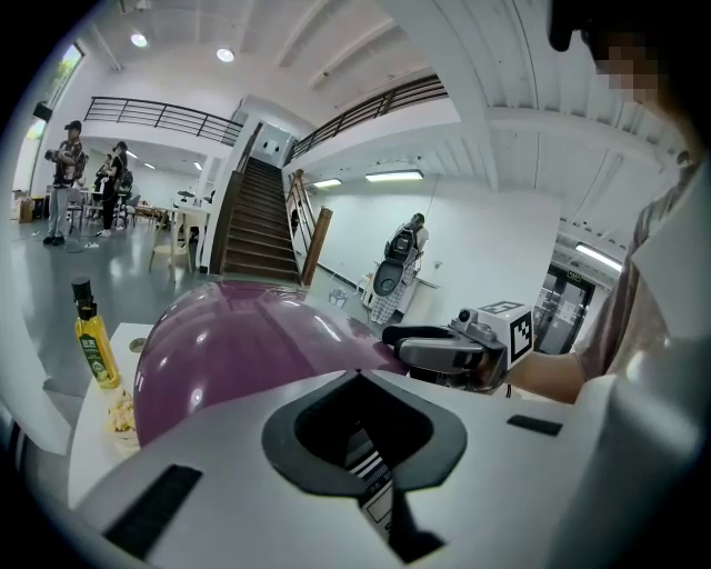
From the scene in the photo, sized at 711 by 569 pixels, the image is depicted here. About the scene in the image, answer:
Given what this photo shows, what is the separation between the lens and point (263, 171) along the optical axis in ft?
13.13

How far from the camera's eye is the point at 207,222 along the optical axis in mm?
1619

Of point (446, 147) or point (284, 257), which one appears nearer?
point (446, 147)

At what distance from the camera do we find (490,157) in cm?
131.3

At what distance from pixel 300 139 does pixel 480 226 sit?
6.58 metres

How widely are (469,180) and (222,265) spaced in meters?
3.88

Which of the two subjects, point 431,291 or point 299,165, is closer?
point 431,291

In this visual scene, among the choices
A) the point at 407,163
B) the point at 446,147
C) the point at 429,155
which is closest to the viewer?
the point at 446,147

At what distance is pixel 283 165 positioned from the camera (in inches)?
194.97

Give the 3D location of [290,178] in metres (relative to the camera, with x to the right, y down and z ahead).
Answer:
(-1.805, -3.070, 4.040)

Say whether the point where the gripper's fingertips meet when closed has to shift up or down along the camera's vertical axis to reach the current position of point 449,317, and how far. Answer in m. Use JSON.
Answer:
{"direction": "down", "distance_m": 0.380}

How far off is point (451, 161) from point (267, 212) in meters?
3.56

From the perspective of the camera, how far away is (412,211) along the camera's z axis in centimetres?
283.4

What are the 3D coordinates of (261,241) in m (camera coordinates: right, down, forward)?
(-1.634, -0.810, 2.663)

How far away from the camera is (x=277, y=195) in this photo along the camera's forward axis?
379.4 cm

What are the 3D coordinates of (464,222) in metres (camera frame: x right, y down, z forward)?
(1.663, -0.988, 2.186)

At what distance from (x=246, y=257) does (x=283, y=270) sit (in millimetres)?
637

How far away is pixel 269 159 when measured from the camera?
5.40m

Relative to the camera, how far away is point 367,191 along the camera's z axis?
143.94 inches

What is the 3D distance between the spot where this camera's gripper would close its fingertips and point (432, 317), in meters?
2.64

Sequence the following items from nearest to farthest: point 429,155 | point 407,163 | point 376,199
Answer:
point 429,155 < point 407,163 < point 376,199

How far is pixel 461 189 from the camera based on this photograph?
2208 mm

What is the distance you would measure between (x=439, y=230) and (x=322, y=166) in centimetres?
291.8

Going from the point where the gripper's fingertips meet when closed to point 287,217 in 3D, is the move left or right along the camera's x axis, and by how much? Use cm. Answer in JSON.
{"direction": "left", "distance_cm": 157.7}

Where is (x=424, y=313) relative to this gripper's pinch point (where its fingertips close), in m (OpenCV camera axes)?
(0.972, 0.314, 2.130)

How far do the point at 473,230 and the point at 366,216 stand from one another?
2278 millimetres
